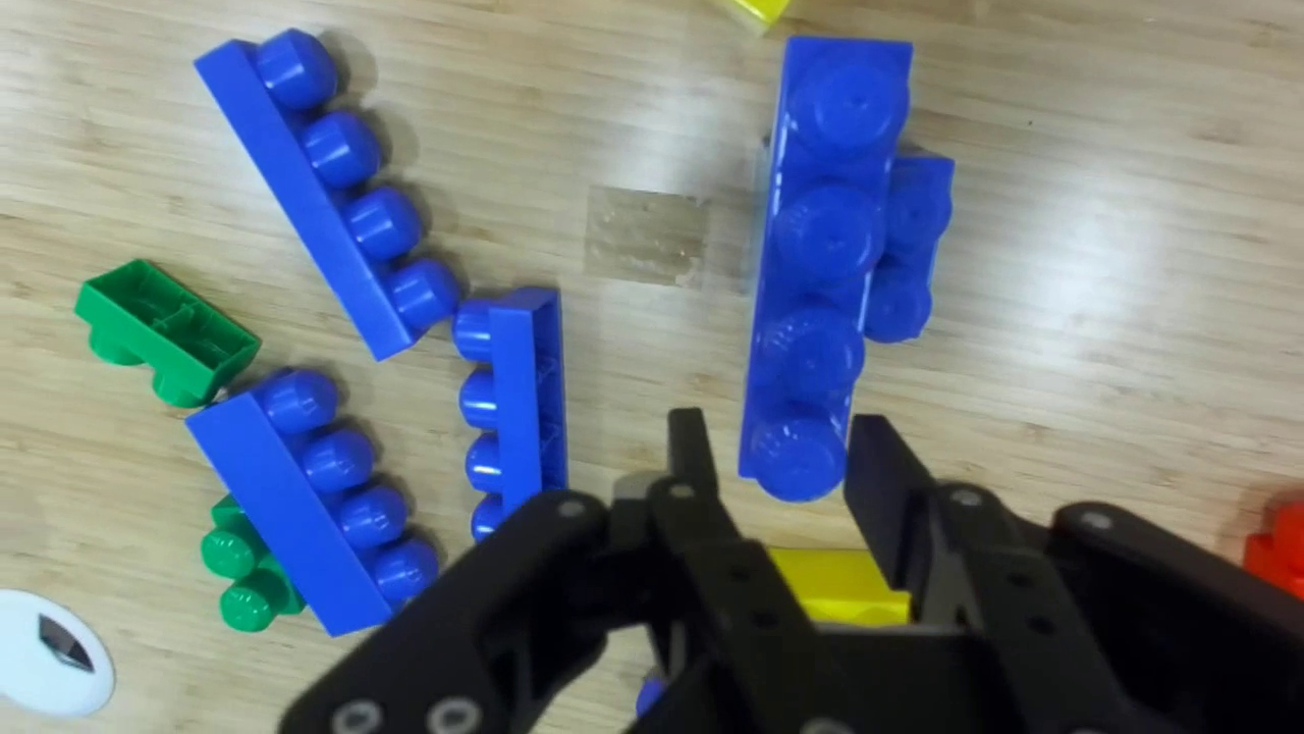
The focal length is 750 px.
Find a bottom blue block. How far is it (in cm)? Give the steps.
Pixel: (911, 241)
Endpoints: (892, 341), (929, 155)
Size in pixels = √((929 − 892)² + (341 − 155)²) = 190 px
Actual size ≈ 6.1 cm
Distance from the camera = focal length × actual size / size in pixels = 750 × 6.1 / 190 = 24.1 cm
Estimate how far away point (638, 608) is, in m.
0.121
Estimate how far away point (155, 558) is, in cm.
39.9
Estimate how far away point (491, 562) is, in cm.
10.4
